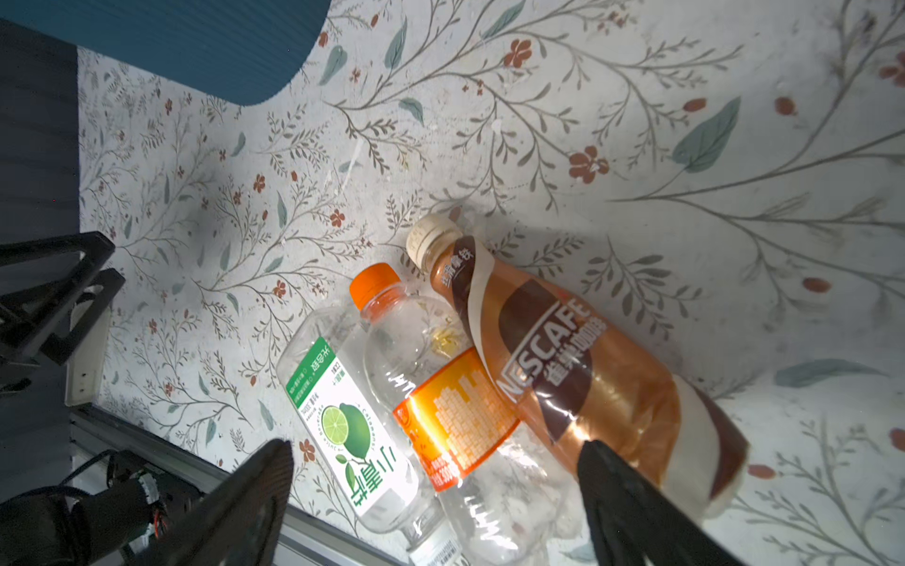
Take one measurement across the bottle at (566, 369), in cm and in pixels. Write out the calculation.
Actual size ≈ 5.1 cm
Edges: (526, 422), (606, 319)
Apparent size = √((606 − 526)² + (422 − 319)²) = 130 px
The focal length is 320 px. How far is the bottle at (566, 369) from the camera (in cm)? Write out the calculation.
Depth = focal length × actual size ÷ apparent size = 320 × 5.1 ÷ 130 = 12.6 cm
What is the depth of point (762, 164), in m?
0.137
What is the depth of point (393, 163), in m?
0.226
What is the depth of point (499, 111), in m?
0.191
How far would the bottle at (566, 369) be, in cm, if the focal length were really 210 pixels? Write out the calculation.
Depth = focal length × actual size ÷ apparent size = 210 × 5.1 ÷ 130 = 8.2 cm
